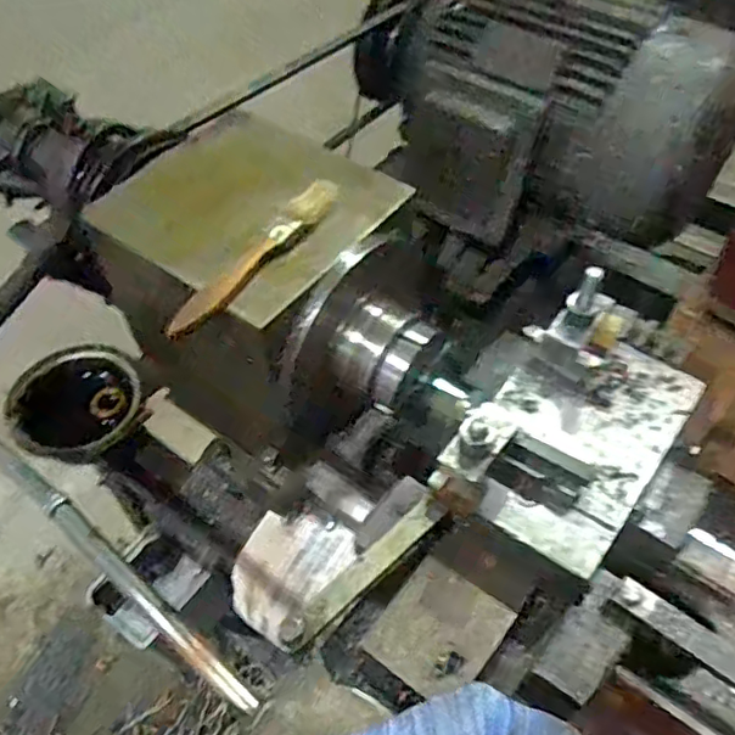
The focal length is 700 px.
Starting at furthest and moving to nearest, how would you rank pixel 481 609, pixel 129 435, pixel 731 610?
pixel 129 435
pixel 731 610
pixel 481 609

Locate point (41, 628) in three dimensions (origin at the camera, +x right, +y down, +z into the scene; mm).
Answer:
(-638, 512, 1332)

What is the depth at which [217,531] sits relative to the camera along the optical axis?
2.251ft

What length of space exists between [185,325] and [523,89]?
1.319 ft

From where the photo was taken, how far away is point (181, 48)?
1031mm

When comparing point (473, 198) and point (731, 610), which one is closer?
point (731, 610)

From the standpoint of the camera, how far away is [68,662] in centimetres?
131.1

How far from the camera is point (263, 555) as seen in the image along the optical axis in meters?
0.623

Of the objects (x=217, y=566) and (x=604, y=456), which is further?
(x=217, y=566)

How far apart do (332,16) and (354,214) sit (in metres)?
0.827

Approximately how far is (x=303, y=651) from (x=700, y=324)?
0.403 metres

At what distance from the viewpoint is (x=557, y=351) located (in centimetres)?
50.2

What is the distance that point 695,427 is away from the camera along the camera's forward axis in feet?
2.063

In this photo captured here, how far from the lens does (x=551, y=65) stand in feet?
2.042

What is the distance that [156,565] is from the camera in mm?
676

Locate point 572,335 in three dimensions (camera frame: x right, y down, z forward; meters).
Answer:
(0.141, -0.022, 0.486)

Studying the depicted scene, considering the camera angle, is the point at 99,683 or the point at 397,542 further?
the point at 99,683

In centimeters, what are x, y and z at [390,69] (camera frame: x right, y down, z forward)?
(2.4, -31.7, 75.7)

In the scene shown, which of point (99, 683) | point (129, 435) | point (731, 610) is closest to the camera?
point (731, 610)

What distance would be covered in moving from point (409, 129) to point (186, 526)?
481 millimetres

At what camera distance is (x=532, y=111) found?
2.105ft

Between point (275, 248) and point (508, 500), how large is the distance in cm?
21.7

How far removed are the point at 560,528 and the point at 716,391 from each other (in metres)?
0.263
